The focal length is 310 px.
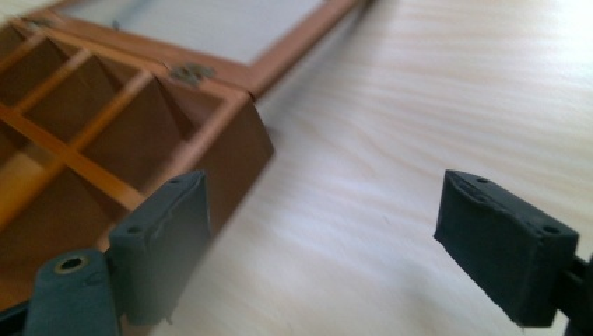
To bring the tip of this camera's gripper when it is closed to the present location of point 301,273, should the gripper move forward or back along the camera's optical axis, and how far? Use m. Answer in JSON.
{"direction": "forward", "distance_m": 0.038}

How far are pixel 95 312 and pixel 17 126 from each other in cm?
17.4

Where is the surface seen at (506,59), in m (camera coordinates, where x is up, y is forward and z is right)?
(0.067, 0.187, 0.131)

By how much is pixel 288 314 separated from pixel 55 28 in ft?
0.85

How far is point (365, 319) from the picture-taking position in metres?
0.13

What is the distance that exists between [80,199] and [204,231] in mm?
97

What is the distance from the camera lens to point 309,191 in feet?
0.56

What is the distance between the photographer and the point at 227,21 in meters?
0.28

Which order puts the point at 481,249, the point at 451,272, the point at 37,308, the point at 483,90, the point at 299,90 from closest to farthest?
1. the point at 37,308
2. the point at 481,249
3. the point at 451,272
4. the point at 483,90
5. the point at 299,90

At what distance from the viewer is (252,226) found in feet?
0.55

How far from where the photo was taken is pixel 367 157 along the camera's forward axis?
0.17m

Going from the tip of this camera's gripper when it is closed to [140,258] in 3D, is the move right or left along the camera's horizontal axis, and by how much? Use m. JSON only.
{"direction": "left", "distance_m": 0.041}

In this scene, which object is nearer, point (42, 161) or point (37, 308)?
point (37, 308)

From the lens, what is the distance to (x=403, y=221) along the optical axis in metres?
0.15

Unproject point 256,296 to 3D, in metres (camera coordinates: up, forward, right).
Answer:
(-0.063, 0.149, -0.019)

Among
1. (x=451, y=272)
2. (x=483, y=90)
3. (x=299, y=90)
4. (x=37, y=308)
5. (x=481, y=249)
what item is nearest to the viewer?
(x=37, y=308)

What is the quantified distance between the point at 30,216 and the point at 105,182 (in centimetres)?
4.1

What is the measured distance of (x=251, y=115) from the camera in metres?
0.15

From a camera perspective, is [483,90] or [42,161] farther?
[42,161]

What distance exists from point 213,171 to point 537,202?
154 millimetres

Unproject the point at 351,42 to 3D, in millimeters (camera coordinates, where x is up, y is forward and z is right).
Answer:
(92, 224, 41)

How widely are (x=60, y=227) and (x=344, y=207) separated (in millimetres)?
141

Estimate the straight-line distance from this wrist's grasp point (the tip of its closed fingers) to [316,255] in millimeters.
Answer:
55

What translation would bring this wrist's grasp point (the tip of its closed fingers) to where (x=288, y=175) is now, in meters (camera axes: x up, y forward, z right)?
(0.002, 0.067, -0.013)

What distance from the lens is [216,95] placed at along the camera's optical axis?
5.91 inches

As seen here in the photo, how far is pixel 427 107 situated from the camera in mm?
182
